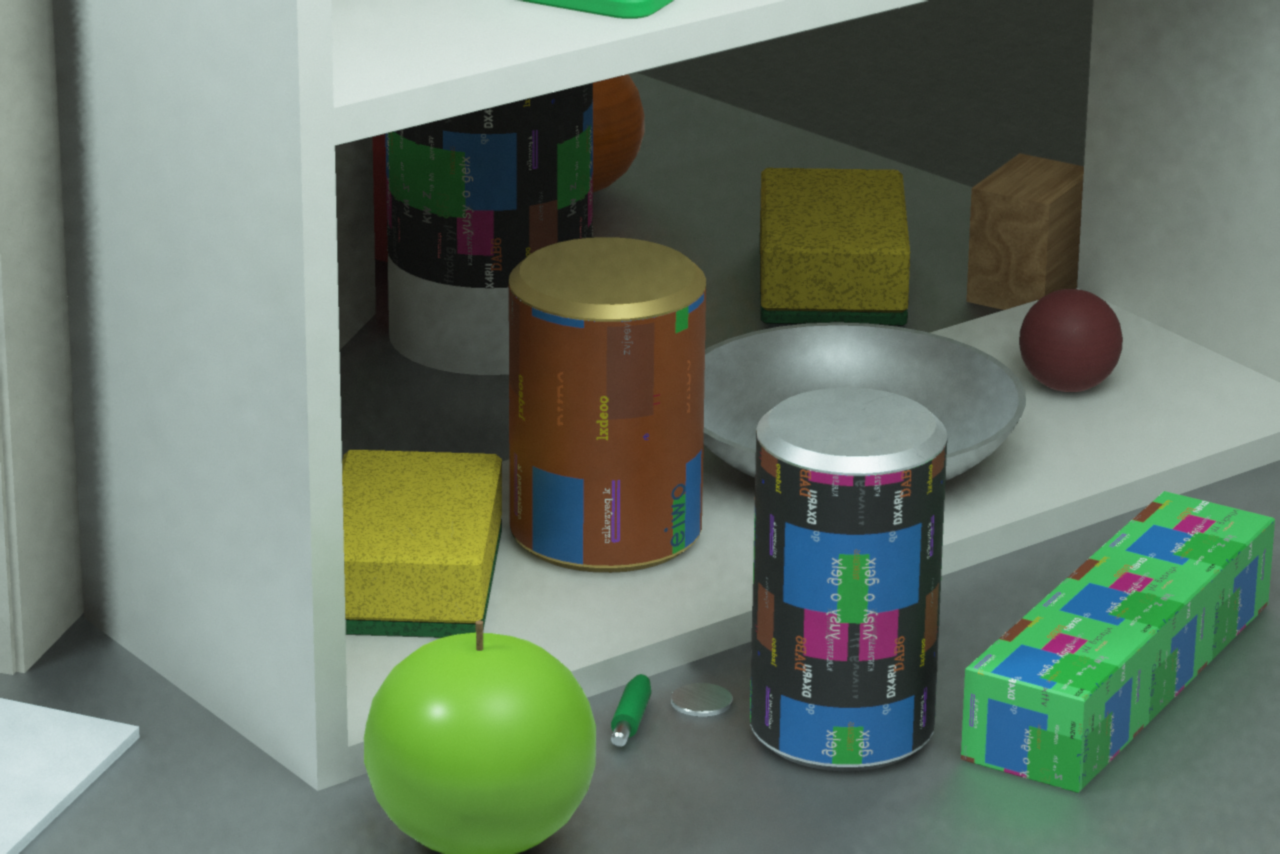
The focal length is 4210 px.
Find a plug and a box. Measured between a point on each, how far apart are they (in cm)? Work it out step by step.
Plug: at (630, 709), depth ≈ 150.1 cm
Box: at (1116, 641), depth ≈ 149.1 cm
Gap in the image plane ≈ 17.4 cm
Depth gap = 150.1 − 149.1 = 1.0 cm
Distance = √(gap in the image plane² + depth gap²) = √(17.4² + 1.0²) = 17.4 cm
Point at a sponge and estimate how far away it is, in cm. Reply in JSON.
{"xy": [419, 541], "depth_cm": 154.1}
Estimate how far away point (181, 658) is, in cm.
152.5
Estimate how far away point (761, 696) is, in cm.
148.4
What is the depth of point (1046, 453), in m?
1.693
